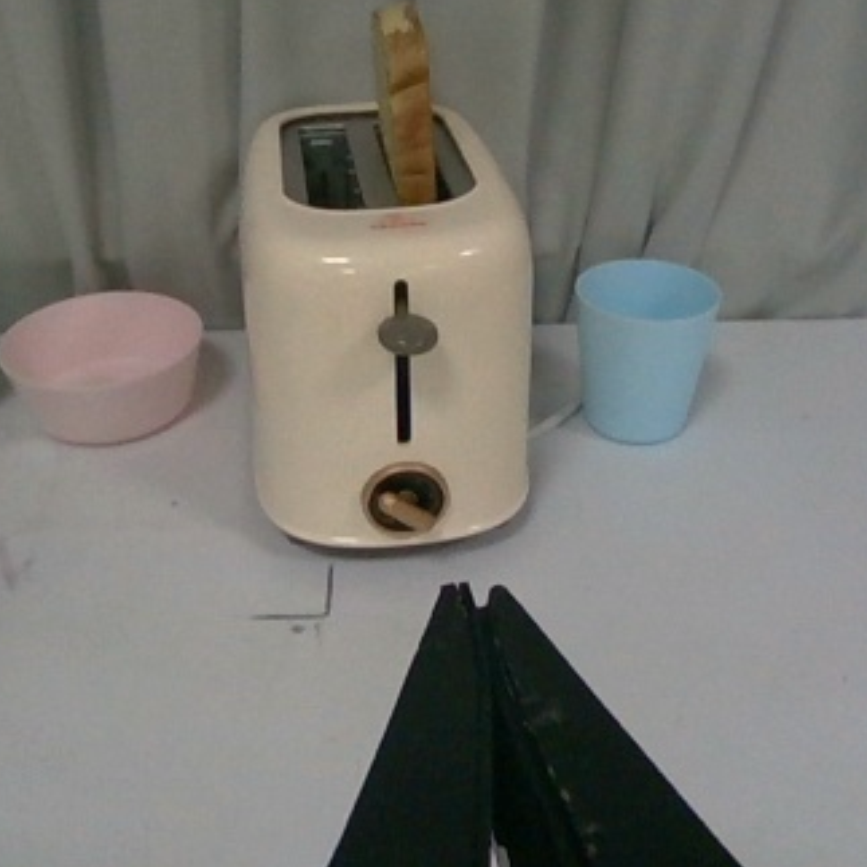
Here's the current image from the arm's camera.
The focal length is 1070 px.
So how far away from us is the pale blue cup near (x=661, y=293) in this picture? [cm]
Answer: About 59.9 centimetres.
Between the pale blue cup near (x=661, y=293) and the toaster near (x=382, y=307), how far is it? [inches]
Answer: About 8.9 inches.
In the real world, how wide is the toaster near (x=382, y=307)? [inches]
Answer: About 4.9 inches.
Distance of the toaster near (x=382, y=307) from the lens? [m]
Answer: About 0.440 metres.
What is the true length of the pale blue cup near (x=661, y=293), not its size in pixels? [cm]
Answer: About 10.2 centimetres.
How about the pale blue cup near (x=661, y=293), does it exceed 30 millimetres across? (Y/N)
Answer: Y.
